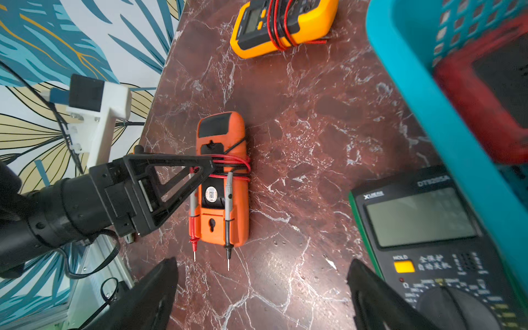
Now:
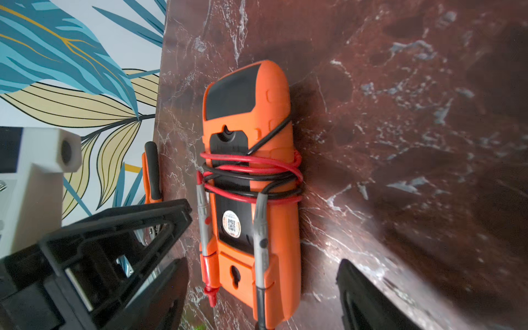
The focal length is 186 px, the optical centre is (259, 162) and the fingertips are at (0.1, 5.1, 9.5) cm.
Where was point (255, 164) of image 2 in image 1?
[227, 158]
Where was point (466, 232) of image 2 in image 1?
[315, 196]
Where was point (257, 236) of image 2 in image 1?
[227, 192]
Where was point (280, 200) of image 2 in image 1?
[238, 177]
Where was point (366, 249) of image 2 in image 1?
[283, 209]
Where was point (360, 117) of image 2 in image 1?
[284, 148]
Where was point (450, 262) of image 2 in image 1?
[310, 209]
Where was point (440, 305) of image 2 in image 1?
[307, 228]
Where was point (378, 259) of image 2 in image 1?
[287, 213]
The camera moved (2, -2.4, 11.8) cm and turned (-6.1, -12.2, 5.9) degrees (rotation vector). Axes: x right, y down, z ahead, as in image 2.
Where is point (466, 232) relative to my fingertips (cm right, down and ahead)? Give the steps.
Match in image 1: (315, 196)
Lens distortion: small
Without the rotation = (315, 196) rotated by (6.1, 12.2, -5.9) degrees = (363, 170)
Shift in x = 363 - 466 = -103 px
Pixels from centre = 363 - 259 = 104 px
Depth = (focal length * move right - pixels from centre * move ahead) / shift = (186 * 2 - 104 * 11.8) / (-103) = (372 - 1227.2) / (-103) = -855.2 / (-103) = 8.3 cm
Right of the camera: about 9.3 cm
Down from the camera: about 2.9 cm
From the fingertips = (right, down, depth) - fingertips = (9.3, 2.9, 8.3) - (0.1, 5.1, 9.5) = (9.2, -2.2, -1.2) cm
Between the fingers? no
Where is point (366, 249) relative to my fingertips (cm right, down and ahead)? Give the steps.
Match in image 1: (283, 209)
Lens distortion: small
Without the rotation = (283, 209) rotated by (6.1, 12.2, -5.9) degrees = (328, 185)
Shift in y = 185 - 249 = -64 px
Pixels from centre = 185 - 162 = 23 px
Depth = (focal length * move down - pixels from centre * move ahead) / shift = (186 * (-2.4) - 23 * 11.8) / (-64) = (-446.4 - 271.4) / (-64) = -717.8 / (-64) = 11.2 cm
Right of the camera: about 6.5 cm
Down from the camera: about 4.9 cm
From the fingertips = (right, down, depth) - fingertips = (6.5, 4.9, 11.2) - (0.1, 5.1, 9.5) = (6.4, -0.2, 1.7) cm
Between the fingers? no
